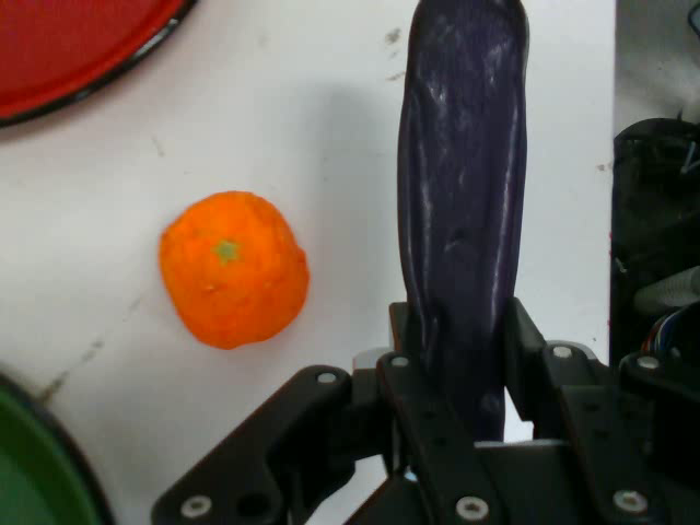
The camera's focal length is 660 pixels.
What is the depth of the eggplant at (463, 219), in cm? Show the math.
Actual size ~ 3.4 cm
Endpoints: (400, 218), (521, 220)
Size in pixels = sqrt((521 - 400)**2 + (220 - 218)**2) = 121 px
Distance = focal length * actual size / size in pixels = 660 * 3.4 / 121 = 18.5 cm
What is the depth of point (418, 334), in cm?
18.7
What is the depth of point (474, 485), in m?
0.099
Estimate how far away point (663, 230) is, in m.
0.731
